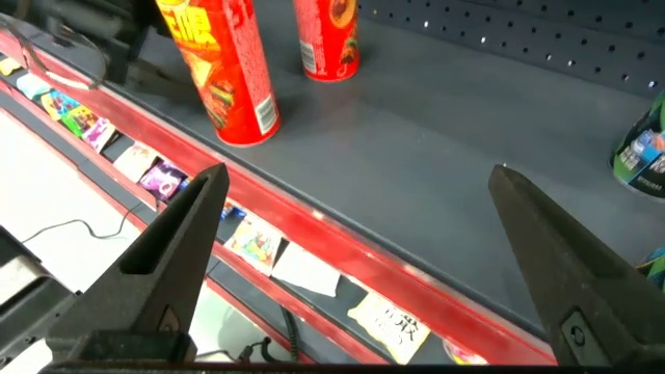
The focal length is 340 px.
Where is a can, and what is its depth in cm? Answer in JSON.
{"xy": [213, 25], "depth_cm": 23.0}
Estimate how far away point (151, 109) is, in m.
0.390
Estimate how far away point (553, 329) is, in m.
0.087
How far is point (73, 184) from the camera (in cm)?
152.4
